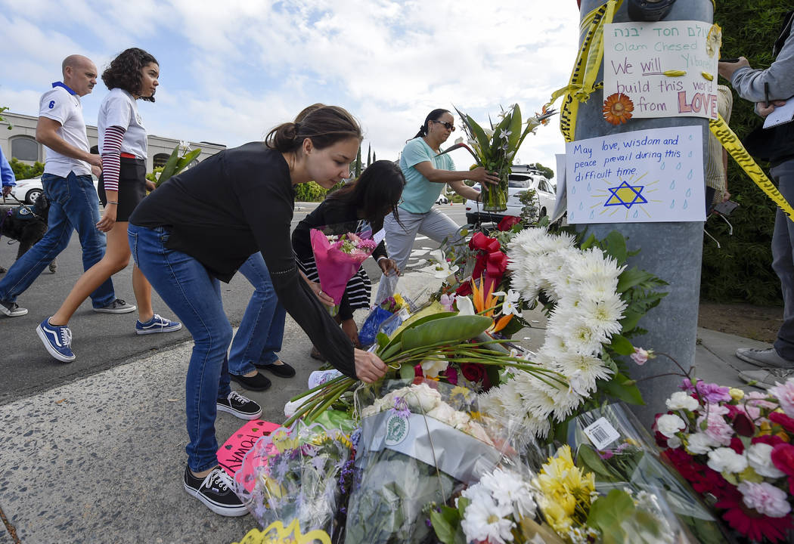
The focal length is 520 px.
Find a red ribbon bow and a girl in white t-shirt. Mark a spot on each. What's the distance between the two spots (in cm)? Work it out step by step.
Red ribbon bow: at (488, 260), depth ≈ 159.3 cm
Girl in white t-shirt: at (116, 197), depth ≈ 254.8 cm
Gap across the image ≈ 170.2 cm
Depth gap = 254.8 − 159.3 = 95.5 cm
Total distance = √(gap across the image² + depth gap²) = √(170.2² + 95.5²) = 195.2 cm
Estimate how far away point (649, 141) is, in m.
1.223
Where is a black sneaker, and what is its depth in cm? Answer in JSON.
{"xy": [215, 493], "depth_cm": 148.1}
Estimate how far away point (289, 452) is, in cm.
115.4
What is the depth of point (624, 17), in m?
1.235
